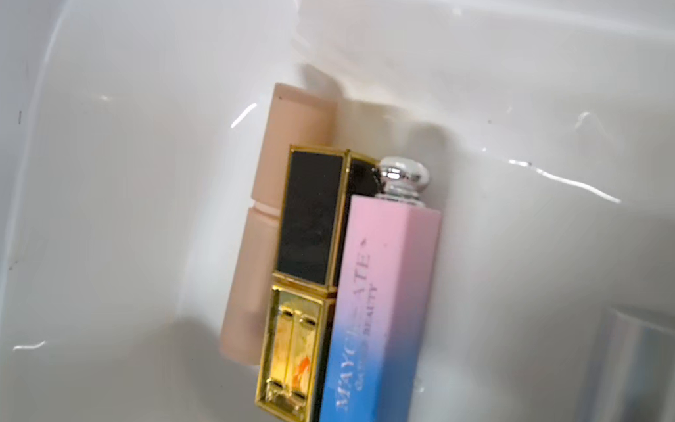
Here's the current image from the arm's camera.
(1) Is the spot at (x=266, y=317) located more distant from the camera compared to the spot at (x=590, y=142)?
Solution: yes
(2) the depth at the spot at (x=456, y=315)? Answer in millimeters.
Solution: 120mm
(3) Is the spot at (x=663, y=185) at a shallower depth than the spot at (x=336, y=323)?
Solution: yes
